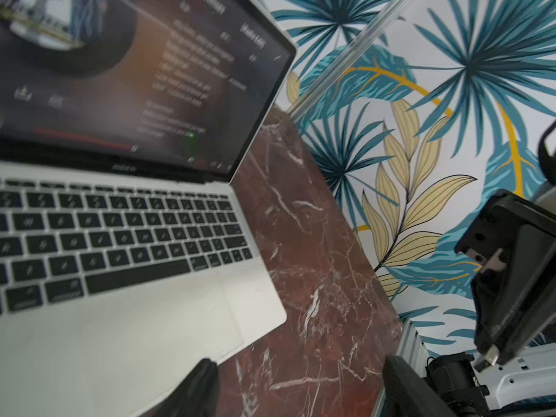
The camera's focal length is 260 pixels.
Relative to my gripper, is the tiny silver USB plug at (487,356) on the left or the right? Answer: The tiny silver USB plug at (487,356)? right.
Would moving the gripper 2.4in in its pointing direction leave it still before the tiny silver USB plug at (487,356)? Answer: No.
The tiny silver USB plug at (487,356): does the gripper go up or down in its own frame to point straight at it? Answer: Move down.
